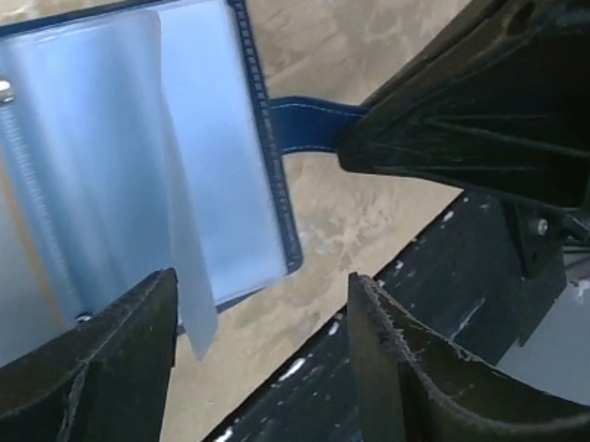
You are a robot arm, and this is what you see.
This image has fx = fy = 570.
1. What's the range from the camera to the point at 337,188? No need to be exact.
24 centimetres
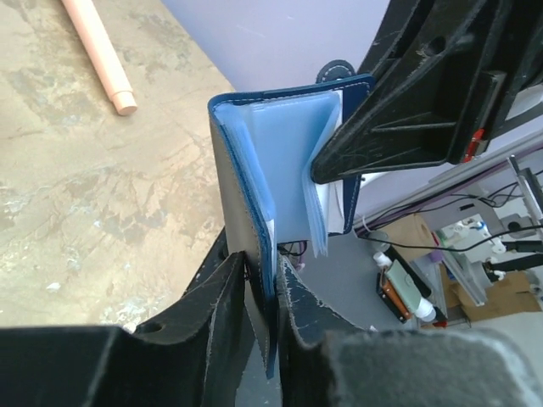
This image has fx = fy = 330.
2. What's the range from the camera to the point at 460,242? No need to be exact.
134 centimetres
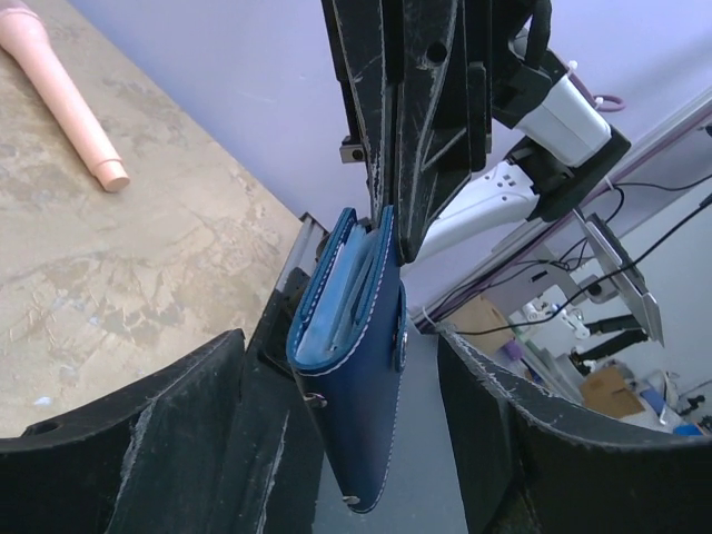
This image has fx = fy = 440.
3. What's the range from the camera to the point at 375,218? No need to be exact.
16 centimetres
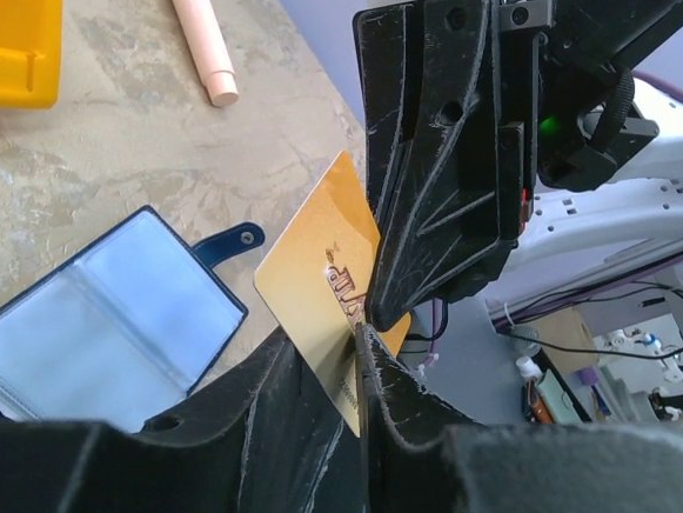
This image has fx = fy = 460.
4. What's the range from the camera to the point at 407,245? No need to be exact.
16 centimetres
